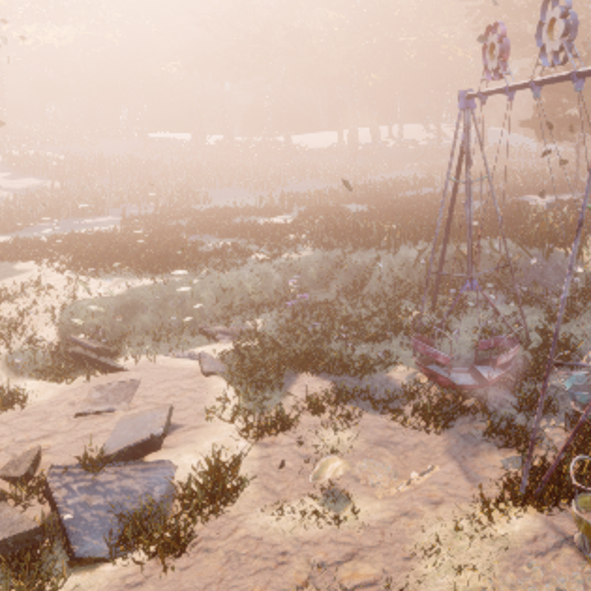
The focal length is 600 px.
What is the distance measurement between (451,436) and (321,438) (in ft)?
7.75

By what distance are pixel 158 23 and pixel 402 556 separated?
79.1 meters

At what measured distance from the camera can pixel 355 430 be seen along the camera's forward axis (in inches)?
447

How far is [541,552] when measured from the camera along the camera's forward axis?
24.7 ft

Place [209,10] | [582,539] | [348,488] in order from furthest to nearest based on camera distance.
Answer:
1. [209,10]
2. [348,488]
3. [582,539]

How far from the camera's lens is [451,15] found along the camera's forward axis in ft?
194

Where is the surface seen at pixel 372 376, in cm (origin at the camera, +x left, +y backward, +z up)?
(-181, -1358, -176)

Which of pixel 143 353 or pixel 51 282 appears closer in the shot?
pixel 143 353

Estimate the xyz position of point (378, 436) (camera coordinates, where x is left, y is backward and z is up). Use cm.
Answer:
(-161, -1133, -256)

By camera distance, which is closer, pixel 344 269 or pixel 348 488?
pixel 348 488

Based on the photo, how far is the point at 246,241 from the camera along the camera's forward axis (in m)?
26.6

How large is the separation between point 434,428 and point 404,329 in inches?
191

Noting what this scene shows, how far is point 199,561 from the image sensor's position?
8524 mm

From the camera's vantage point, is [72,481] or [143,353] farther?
[143,353]

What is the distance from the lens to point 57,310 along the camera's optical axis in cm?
1827

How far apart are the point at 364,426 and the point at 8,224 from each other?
28.9 m

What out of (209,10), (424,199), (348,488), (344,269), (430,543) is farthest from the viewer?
(209,10)

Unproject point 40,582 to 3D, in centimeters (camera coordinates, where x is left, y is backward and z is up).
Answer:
(302, -868, -350)

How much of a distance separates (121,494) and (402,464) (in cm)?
448

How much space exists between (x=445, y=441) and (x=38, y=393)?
30.1 ft

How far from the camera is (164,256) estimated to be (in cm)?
2351

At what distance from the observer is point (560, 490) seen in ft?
27.2

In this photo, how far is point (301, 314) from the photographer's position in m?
18.3
